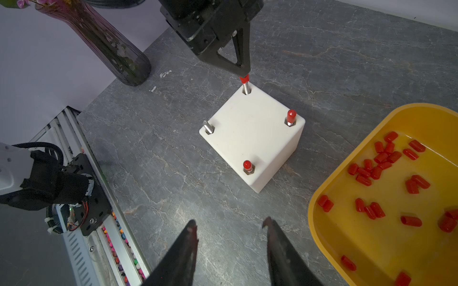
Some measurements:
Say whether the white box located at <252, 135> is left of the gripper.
No
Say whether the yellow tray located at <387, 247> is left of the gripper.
No
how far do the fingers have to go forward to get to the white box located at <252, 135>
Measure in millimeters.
134 mm
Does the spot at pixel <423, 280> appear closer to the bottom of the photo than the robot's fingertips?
Yes
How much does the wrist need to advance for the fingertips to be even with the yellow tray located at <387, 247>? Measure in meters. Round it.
0.08 m
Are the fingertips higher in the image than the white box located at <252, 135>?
No
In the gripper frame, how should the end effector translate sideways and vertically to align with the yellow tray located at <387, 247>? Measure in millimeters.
219 mm to the right and 140 mm down
